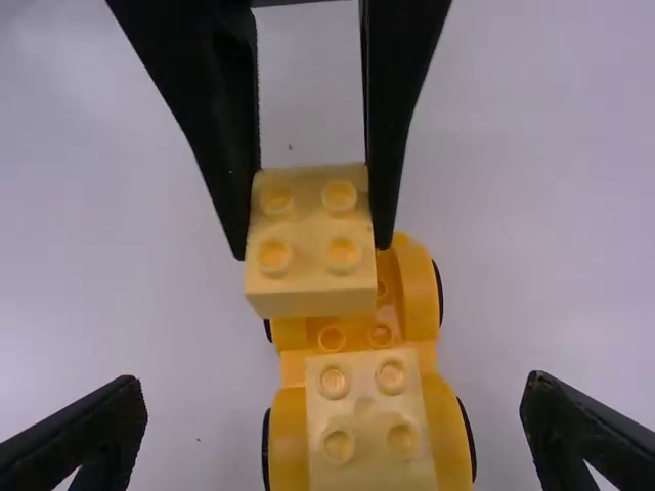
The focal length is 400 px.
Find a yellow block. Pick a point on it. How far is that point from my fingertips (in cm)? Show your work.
Where the fingertips would meet: pixel (331, 397), depth ≈ 9.5 cm
Yellow block: pixel (310, 239), depth ≈ 10.0 cm
Forward = object depth - fingertip depth = 10.0 - 9.5 = 0.5 cm
Right of the fingertips ≈ -0.5 cm
Down from the fingertips ≈ -3.7 cm
Total distance = sqrt(forward^2 + right^2 + down^2) = sqrt(0.5^2 + (-0.5)^2 + (-3.7)^2) = 3.8 cm
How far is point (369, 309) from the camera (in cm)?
10.5
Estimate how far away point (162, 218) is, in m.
0.18
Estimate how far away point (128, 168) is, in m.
0.20
